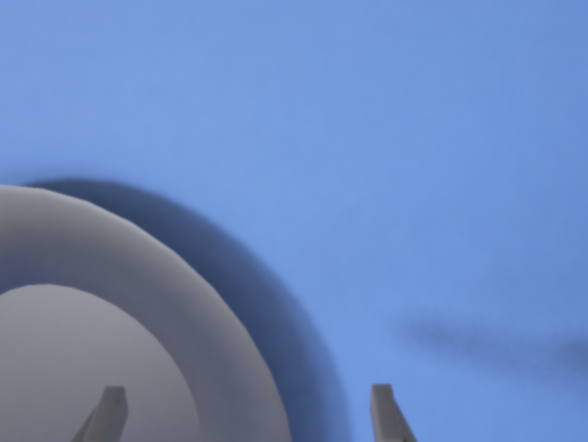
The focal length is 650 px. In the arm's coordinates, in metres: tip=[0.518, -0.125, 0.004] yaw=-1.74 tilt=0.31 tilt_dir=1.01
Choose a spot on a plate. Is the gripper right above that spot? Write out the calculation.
Plate: at (72, 332)
Going straight down, the gripper lands at: (305, 309)
Error right in the image ~ -0.088 m
Error up in the image ~ -0.019 m
Image right, in the arm's axes = (cos(yaw), sin(yaw)) = (cos(-1.74), sin(-1.74)) = (-0.168, -0.986)
Image up, in the arm's axes = (-sin(yaw), cos(yaw)) = (0.986, -0.168)
Move = error right * image right + error up * image up = -0.088 * (-0.168, -0.986) + (-0.019) * (0.986, -0.168) = (-0.004, 0.090) m
Target = tip + move = (0.518, -0.125) + (-0.004, 0.090) = (0.514, -0.035) m
Length of the move = sqrt((-0.004)**2 + 0.090**2) = 0.090 m
Lined up (within 0.02 m)? 0.090 >= 0.02, so no
